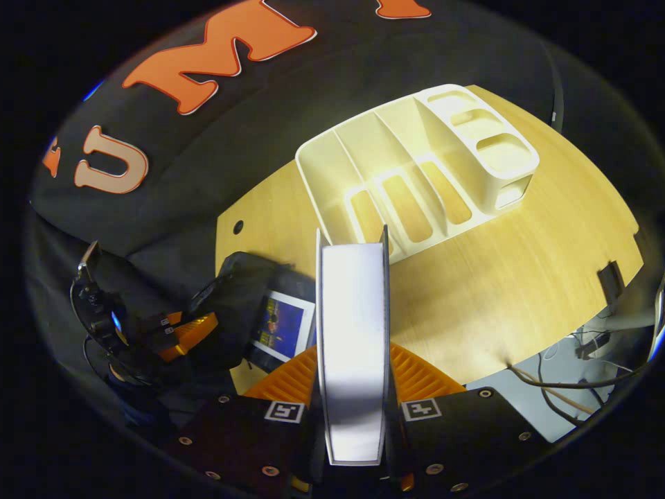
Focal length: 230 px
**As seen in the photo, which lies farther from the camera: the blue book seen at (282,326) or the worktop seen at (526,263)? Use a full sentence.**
Of the blue book seen at (282,326) and the worktop seen at (526,263), the one farther from the camera is the blue book.

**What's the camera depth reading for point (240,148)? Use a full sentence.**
Point (240,148) sits 20.9 inches from the camera.

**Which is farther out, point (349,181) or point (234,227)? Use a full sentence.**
Of point (349,181) and point (234,227), the one sitting further away is point (234,227).

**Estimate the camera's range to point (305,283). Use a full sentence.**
Point (305,283) is at a depth of 17.6 inches.

